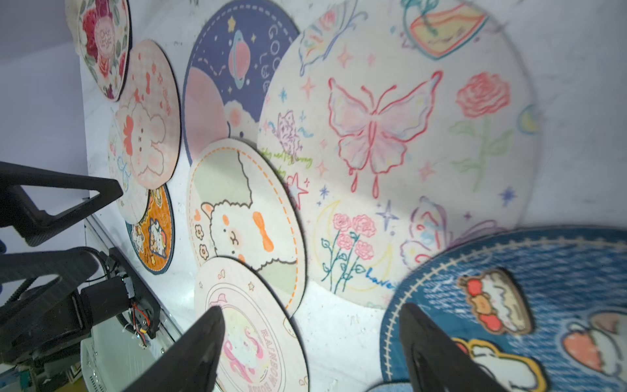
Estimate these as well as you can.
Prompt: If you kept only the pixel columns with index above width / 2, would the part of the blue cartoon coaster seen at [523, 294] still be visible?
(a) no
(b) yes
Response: (b) yes

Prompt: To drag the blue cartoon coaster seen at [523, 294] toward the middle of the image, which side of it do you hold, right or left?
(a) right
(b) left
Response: (b) left

